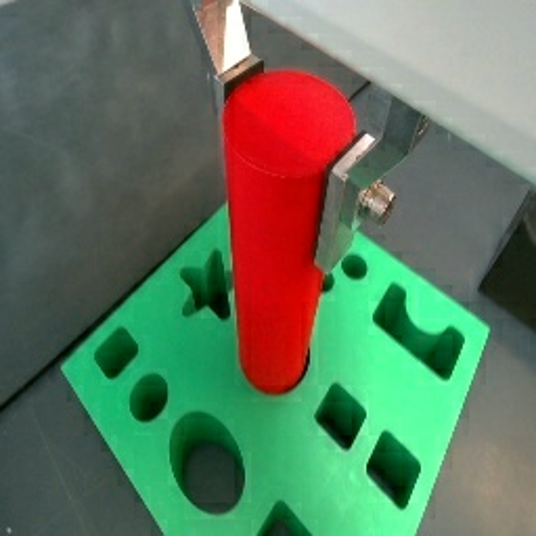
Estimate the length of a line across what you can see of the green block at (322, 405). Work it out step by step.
Actual span ≈ 25.1 cm
Endpoints: (101, 325), (445, 450)
Apparent span = √((445 − 101)² + (450 − 325)²) = 366 px
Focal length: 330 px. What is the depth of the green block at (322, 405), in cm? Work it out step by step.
Depth = focal length × actual span ÷ apparent span = 330 × 25.1 ÷ 366 = 22.6 cm
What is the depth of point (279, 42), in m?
0.442
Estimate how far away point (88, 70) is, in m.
0.293
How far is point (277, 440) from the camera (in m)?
0.211
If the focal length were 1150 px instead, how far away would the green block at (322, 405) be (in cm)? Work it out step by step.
Depth = focal length × actual span ÷ apparent span = 1150 × 25.1 ÷ 366 = 78.9 cm
